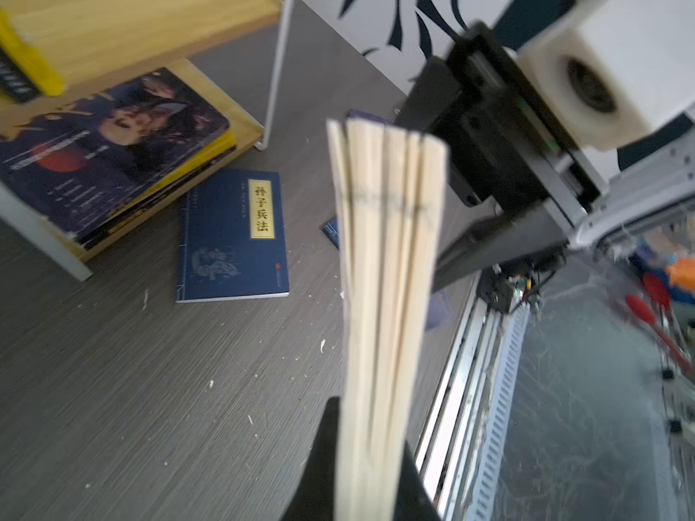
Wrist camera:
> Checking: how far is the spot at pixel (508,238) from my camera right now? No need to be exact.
0.13m
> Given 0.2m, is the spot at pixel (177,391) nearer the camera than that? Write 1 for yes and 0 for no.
0
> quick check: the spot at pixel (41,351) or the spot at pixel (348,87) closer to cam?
The spot at pixel (41,351)
